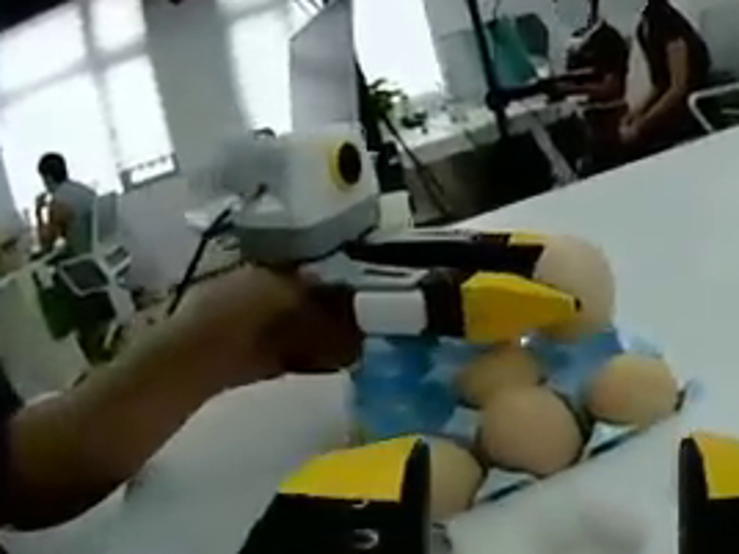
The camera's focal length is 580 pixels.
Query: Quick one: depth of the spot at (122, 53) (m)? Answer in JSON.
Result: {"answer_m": 4.461}
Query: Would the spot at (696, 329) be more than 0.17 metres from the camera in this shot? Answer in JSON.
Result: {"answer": true}
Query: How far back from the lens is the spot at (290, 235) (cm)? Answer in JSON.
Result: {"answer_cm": 28.7}
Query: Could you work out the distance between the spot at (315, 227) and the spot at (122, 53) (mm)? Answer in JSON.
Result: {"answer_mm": 5027}
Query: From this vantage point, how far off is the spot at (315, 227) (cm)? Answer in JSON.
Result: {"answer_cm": 28.6}
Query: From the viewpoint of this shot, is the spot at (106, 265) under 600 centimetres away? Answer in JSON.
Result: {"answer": true}
